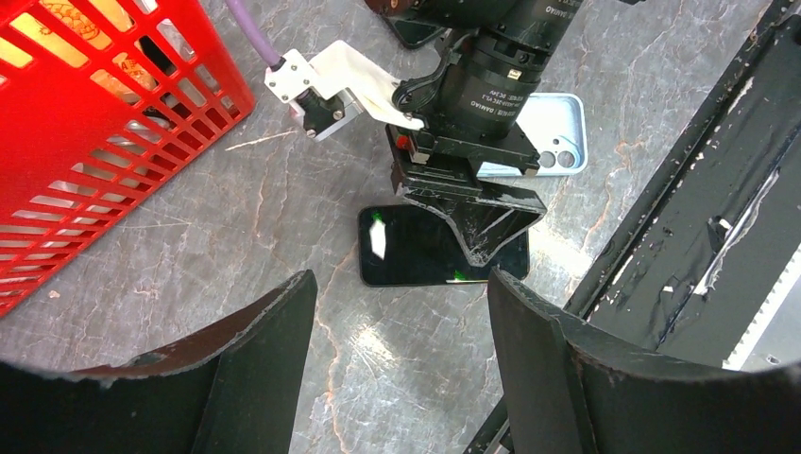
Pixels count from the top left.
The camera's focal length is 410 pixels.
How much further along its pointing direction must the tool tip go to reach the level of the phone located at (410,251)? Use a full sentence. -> Along the gripper's pointing direction, the phone located at (410,251) lies ahead of the fingertips by 135mm.
